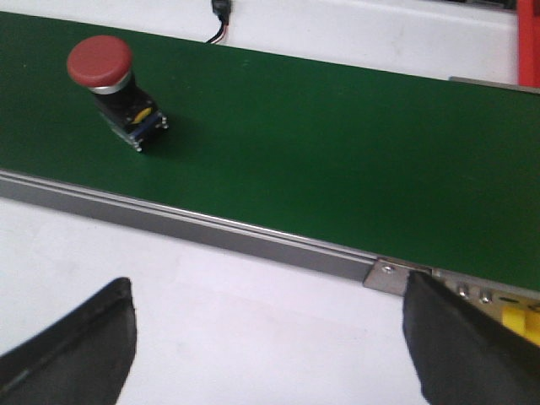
What distance separates point 116,326 from the camera, in m? 0.098 m
Would you say point 111,234 or point 326,374 is farther from the camera? point 111,234
depth check: point 461,17 beyond point 463,88? Reply YES or NO. YES
